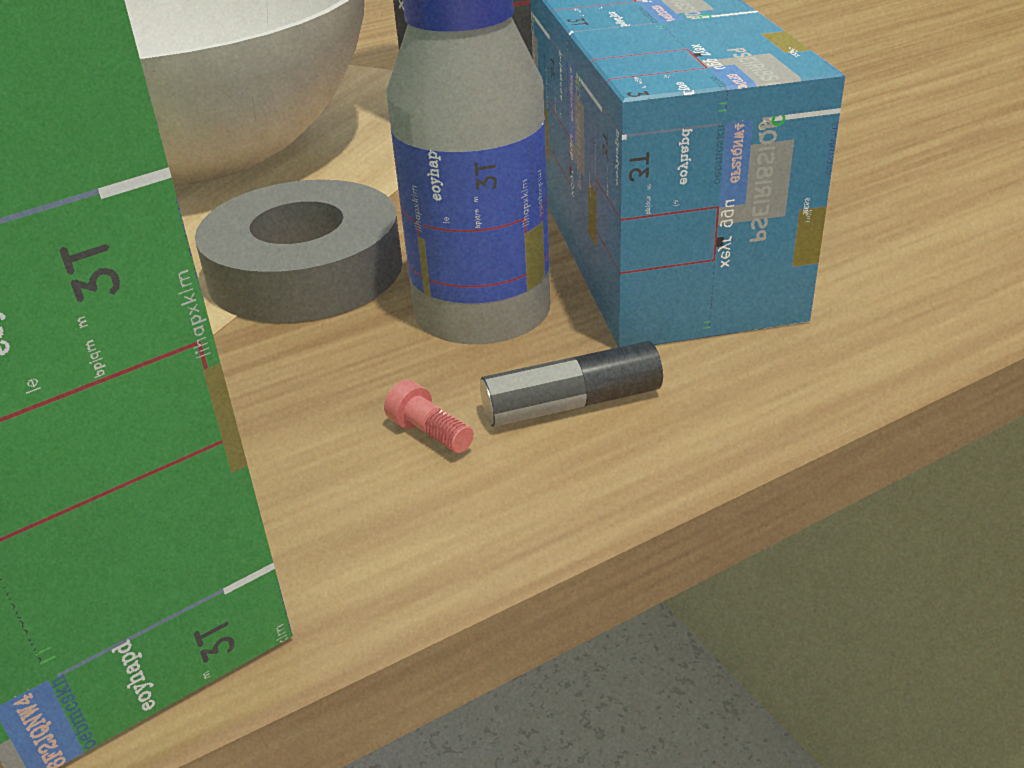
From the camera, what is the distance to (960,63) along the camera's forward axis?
49.8 cm

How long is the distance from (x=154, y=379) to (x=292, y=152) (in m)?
0.29

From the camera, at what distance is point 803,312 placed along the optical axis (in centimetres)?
31.5

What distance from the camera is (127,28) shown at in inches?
5.76

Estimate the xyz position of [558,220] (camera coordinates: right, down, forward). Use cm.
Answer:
(1.7, -6.0, 37.4)

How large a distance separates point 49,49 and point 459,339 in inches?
7.30

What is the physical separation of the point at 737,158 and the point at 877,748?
961 mm

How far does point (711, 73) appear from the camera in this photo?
27.6cm

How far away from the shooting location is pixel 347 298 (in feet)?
1.09

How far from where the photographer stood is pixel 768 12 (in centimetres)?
58.0

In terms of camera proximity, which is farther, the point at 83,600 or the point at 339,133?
the point at 339,133

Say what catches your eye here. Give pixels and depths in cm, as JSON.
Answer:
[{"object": "battery", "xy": [571, 383], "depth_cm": 27.9}]

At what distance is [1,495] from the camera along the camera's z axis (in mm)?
167

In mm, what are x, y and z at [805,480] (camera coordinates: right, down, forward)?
(78, 26, 271)

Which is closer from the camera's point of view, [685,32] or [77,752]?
[77,752]

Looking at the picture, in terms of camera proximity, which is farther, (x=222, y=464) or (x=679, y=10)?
(x=679, y=10)

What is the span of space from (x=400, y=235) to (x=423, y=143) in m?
0.10

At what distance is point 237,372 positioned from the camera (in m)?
0.31
